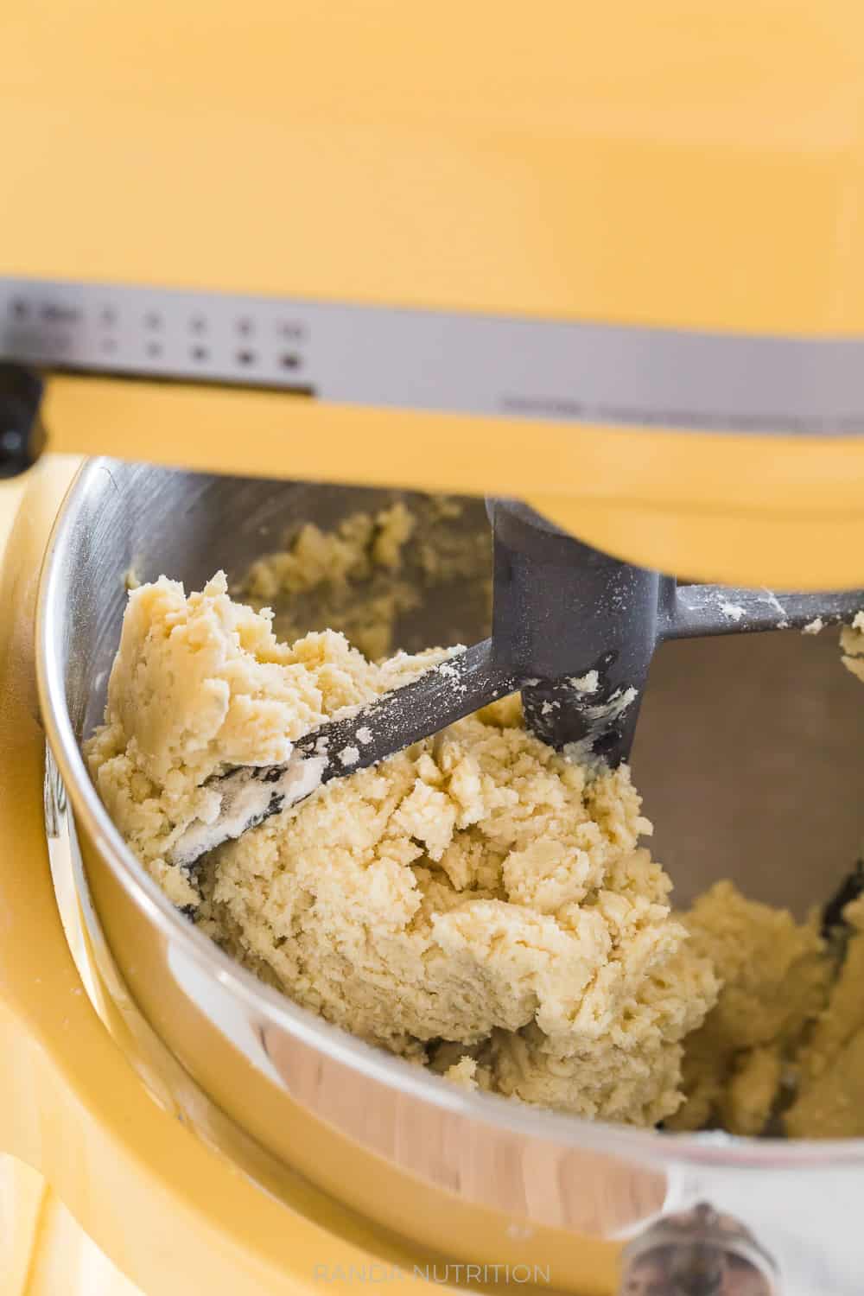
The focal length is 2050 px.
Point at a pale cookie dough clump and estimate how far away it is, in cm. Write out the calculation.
Pixel: (409, 867)
Endpoints: (118, 665), (677, 1054)
Size in pixels = √((677 − 118)² + (1054 − 665)²) = 681 px
Physical size ≈ 14.0 cm
Depth = focal length × physical size / size in pixels = 2050 × 14.0 / 681 = 42.1 cm
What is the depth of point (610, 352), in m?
0.316
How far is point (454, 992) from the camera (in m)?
0.418
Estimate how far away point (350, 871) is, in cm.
41.2
